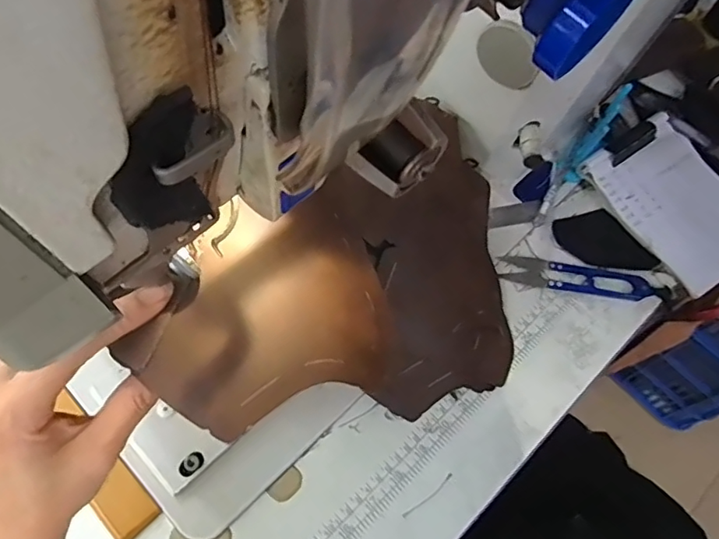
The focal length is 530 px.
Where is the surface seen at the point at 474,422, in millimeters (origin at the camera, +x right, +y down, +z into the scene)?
(85, 113, 398)

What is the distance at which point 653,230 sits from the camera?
1.521ft

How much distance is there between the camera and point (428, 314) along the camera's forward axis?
403mm

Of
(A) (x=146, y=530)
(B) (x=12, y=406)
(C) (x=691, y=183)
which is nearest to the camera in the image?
(B) (x=12, y=406)

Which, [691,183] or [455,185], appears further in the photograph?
[691,183]

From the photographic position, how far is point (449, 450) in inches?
15.35

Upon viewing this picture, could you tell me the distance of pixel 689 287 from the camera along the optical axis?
44.9 cm

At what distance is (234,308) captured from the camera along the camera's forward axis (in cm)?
23.5

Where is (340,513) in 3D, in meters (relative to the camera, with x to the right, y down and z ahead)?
(-0.013, 0.169, 0.369)

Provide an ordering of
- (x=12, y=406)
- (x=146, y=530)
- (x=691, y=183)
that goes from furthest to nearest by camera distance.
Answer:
(x=691, y=183) > (x=146, y=530) > (x=12, y=406)

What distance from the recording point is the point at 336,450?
0.387 meters

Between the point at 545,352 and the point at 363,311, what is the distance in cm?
22.9

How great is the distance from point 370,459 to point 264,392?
0.190 meters

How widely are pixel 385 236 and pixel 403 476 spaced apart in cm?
17.3

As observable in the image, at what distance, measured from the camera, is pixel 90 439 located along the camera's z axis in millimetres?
220

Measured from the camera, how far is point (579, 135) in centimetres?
49.8

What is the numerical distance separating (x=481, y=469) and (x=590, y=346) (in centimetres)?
13.1

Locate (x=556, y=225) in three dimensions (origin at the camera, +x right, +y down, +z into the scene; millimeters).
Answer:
(171, -38, 471)

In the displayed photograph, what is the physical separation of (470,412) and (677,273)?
0.709ft

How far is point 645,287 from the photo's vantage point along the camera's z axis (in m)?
0.438

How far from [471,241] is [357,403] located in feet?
0.504

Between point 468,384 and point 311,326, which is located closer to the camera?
point 311,326
